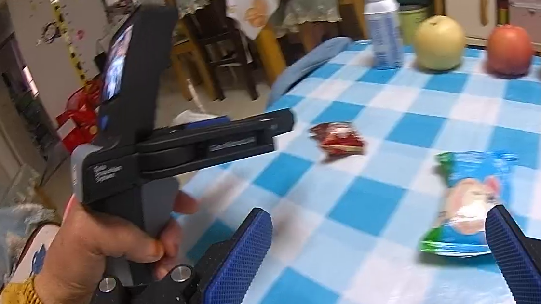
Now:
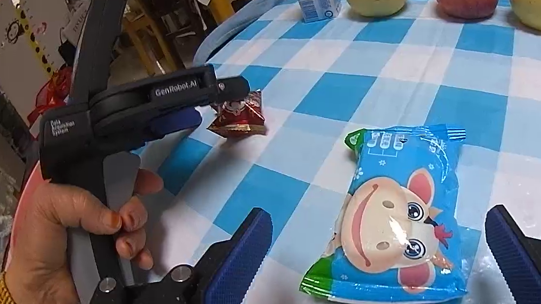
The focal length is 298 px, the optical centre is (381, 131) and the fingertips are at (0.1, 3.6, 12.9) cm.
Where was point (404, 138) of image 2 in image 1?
[480, 156]
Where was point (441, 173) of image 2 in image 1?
[503, 179]
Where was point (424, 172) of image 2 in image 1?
[493, 178]
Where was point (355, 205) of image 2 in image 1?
[455, 194]
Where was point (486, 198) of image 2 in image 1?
[528, 198]
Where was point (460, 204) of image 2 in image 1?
[511, 201]
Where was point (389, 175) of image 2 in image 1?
[474, 177]
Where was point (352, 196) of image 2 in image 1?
[452, 188]
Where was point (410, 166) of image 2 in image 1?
[486, 173]
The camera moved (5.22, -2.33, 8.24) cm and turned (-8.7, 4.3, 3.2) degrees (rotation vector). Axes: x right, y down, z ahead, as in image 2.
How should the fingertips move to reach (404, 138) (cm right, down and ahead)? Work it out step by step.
Match in image 1: (480, 156)
Lens distortion: too large to triangulate
Depth ≈ 16.3 cm
Right of the camera = (x - centre x) * depth / focal length = (404 - 381) * 16.3 / 298 = 1.3 cm
Down from the camera = (y - centre y) * depth / focal length = (138 - 131) * 16.3 / 298 = 0.4 cm
Offset = (right, down, depth) - fingertips = (1.3, 0.4, 16.3) - (0.1, 3.6, 12.9) = (1.2, -3.2, 3.4) cm
Between the fingers? no
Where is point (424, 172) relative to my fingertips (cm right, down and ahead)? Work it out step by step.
Match in image 1: (493, 178)
Lens distortion: too large to triangulate
Depth ≈ 15.0 cm
Right of the camera = (x - centre x) * depth / focal length = (424 - 381) * 15.0 / 298 = 2.2 cm
Down from the camera = (y - centre y) * depth / focal length = (172 - 131) * 15.0 / 298 = 2.1 cm
Offset = (right, down, depth) - fingertips = (2.2, 2.1, 15.0) - (0.1, 3.6, 12.9) = (2.1, -1.5, 2.1) cm
Between the fingers? no
